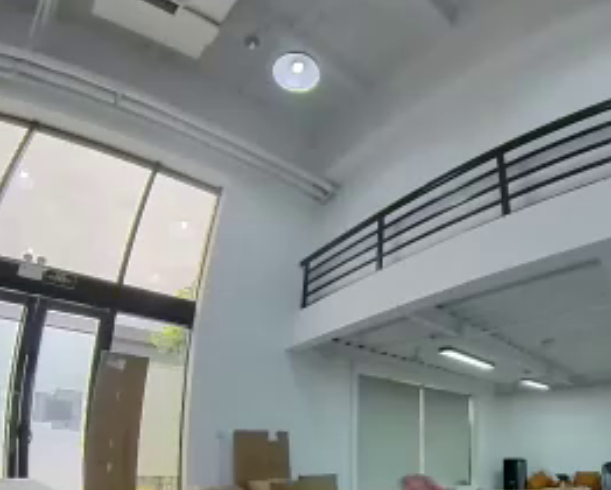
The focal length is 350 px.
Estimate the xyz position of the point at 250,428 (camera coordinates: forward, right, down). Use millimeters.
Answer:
(3603, -696, 1876)

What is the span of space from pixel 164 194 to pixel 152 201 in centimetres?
16.6

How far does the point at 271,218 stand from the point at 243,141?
3.241ft

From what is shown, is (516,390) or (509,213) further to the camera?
(516,390)

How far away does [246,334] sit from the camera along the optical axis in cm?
405.8

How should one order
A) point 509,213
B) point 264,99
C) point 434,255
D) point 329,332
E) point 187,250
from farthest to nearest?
point 264,99 > point 187,250 > point 329,332 > point 434,255 > point 509,213

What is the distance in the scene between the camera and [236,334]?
13.162 feet

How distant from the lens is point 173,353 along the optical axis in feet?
12.555

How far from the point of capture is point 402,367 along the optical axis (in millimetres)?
4880

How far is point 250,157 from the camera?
486.6 cm

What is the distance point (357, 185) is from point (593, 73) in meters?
2.817

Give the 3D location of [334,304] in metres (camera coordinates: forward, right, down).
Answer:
(3.654, 0.279, 0.588)

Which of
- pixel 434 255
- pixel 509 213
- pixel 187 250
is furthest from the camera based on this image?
pixel 187 250

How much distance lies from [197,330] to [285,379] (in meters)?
1.116

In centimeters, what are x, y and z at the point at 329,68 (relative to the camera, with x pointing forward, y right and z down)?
(449.3, 18.5, -211.3)

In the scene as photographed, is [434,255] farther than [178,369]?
No

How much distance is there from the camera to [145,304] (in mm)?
3906

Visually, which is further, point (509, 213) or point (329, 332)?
point (329, 332)

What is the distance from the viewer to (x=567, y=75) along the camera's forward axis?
2.595m

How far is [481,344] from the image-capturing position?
374.9 centimetres

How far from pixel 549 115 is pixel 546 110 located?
64 mm

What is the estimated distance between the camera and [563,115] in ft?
8.091

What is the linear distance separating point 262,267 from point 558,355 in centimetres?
405.3
